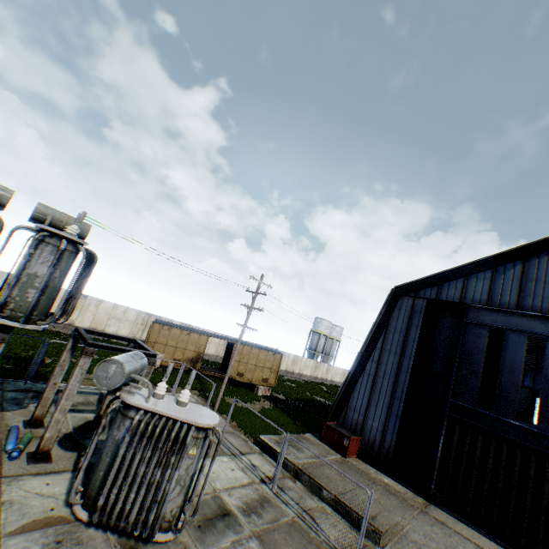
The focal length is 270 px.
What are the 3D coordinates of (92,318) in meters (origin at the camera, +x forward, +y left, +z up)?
(25.61, 17.01, -4.12)

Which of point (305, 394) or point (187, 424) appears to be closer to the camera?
point (187, 424)

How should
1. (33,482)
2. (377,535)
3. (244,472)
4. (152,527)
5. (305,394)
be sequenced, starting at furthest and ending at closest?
(305,394), (244,472), (377,535), (33,482), (152,527)

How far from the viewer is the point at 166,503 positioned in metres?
6.71

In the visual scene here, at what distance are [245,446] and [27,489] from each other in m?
9.13

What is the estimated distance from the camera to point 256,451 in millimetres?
13938

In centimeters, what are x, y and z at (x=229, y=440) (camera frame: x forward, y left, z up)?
(1416, 232, -856)

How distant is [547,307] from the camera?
1387 cm

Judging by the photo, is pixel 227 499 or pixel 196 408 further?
pixel 227 499

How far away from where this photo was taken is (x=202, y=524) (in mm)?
8039

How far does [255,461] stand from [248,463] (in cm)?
90

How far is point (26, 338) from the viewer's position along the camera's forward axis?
720 inches

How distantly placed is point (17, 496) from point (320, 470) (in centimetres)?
1129

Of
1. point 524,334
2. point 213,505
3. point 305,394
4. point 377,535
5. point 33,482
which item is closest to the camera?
point 33,482

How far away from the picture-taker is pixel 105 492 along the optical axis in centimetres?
656

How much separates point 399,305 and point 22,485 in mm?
19306

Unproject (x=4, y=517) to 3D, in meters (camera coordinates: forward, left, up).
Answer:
(6.26, 6.15, -5.54)

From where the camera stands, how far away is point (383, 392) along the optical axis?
1736 centimetres

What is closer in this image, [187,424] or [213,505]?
[187,424]

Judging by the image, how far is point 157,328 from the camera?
24.2 meters

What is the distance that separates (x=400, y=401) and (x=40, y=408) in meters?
17.6

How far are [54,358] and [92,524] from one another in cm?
1422

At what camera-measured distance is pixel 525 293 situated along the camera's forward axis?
576 inches
